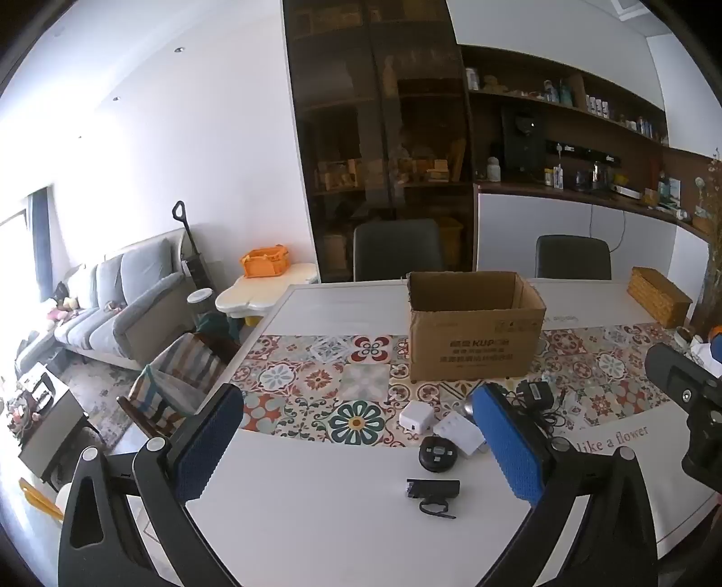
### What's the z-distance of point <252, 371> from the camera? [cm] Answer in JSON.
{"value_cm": 56.6}

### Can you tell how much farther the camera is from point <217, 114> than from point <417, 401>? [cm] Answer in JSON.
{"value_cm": 102.2}

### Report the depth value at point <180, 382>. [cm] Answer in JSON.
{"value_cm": 52.2}

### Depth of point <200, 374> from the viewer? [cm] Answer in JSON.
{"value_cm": 59.3}

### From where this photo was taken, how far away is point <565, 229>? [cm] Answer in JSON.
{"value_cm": 106.0}

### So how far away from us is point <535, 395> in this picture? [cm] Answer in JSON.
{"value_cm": 36.5}

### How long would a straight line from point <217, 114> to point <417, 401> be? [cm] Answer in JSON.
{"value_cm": 214.4}

